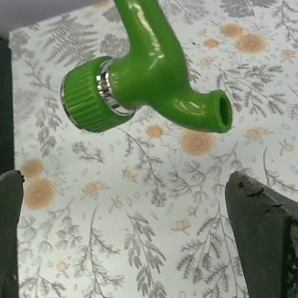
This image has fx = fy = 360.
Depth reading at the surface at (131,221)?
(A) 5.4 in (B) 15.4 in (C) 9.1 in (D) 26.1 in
B
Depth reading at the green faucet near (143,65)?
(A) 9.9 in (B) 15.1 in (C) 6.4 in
C
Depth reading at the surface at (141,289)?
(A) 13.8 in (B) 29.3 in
A
